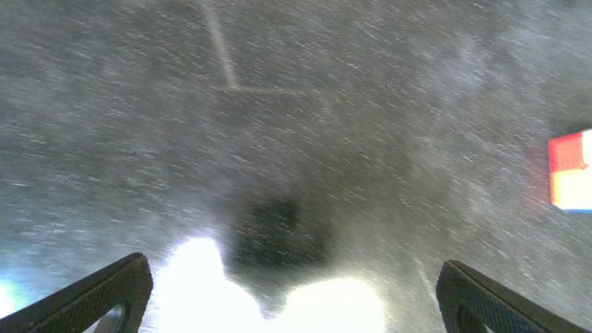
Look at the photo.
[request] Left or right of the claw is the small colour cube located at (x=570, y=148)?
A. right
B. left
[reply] A.
